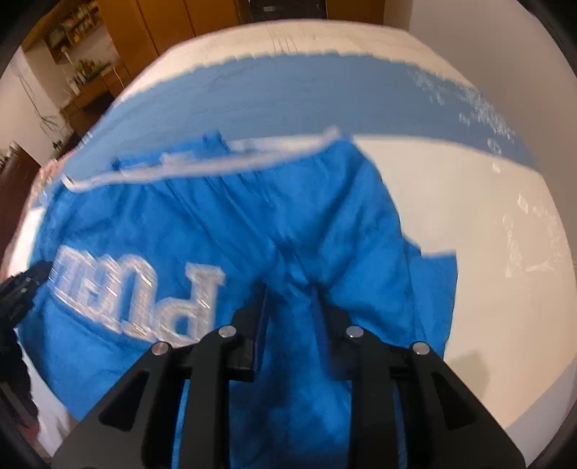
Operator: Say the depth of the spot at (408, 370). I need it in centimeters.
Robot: 6.1 cm.
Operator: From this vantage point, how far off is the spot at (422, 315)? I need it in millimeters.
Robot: 104 mm.
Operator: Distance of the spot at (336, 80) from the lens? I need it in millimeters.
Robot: 272 mm.
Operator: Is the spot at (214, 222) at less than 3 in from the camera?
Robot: Nope.
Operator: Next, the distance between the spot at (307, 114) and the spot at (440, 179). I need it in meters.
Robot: 0.168 m.
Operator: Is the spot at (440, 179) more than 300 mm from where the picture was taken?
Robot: Nope.
